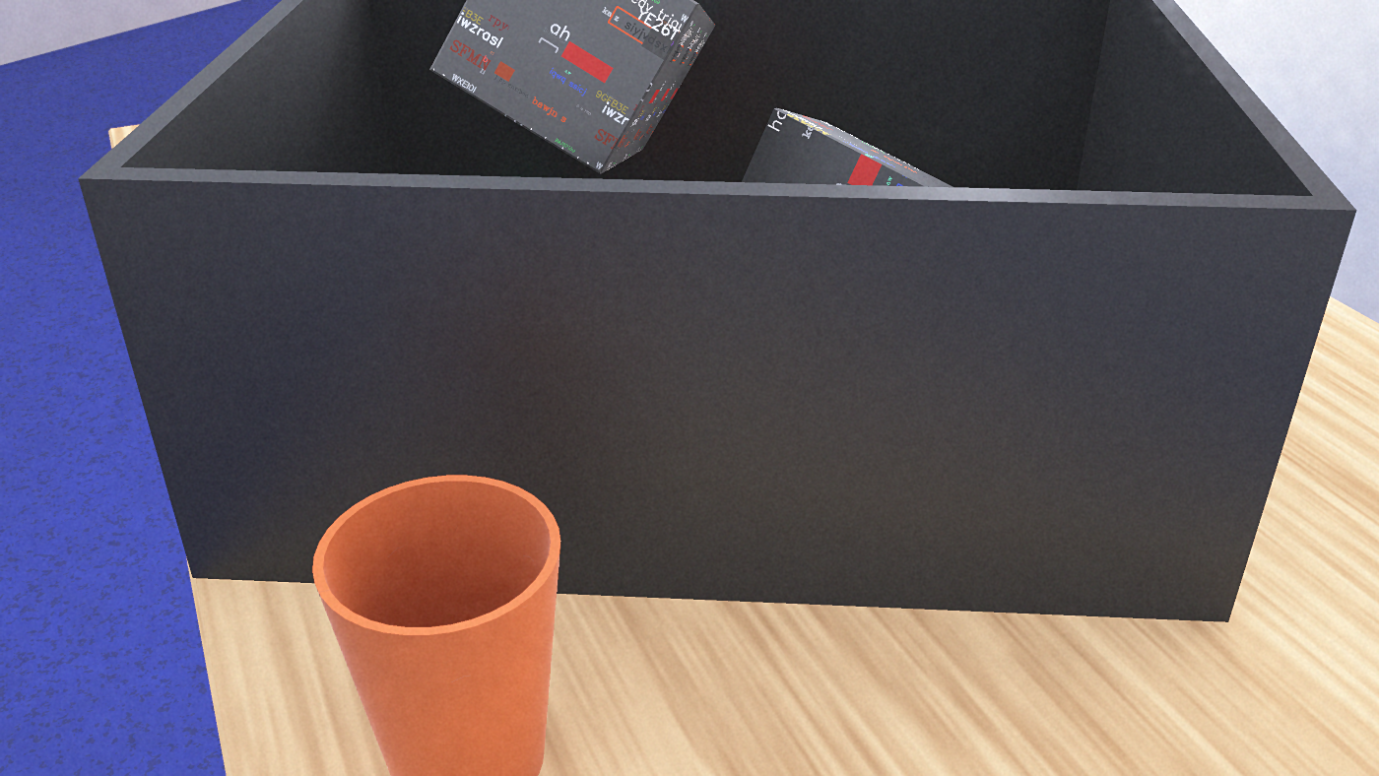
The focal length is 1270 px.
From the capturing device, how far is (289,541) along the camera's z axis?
48.8 centimetres

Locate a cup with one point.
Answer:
[439,578]

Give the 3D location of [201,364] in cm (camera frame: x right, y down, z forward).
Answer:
(-17.1, -0.8, 44.5)

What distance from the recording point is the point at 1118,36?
0.623m

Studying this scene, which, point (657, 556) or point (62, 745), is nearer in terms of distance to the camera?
point (657, 556)

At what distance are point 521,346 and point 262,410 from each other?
100mm

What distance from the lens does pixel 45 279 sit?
8.258 feet

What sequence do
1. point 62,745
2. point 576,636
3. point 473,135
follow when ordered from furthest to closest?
point 62,745
point 473,135
point 576,636

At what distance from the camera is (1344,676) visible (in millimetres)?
456

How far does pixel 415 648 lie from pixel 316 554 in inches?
1.88

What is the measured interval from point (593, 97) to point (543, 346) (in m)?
0.109

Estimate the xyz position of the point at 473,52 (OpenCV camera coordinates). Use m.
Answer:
(-0.082, -0.127, 0.481)

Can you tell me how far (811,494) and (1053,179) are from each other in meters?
0.321

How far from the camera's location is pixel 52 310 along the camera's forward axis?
7.912 feet

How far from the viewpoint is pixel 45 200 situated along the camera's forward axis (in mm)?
2826

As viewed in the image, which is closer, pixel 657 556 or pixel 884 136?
pixel 657 556

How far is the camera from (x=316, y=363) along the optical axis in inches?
17.39

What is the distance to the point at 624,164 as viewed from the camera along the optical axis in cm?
70.7
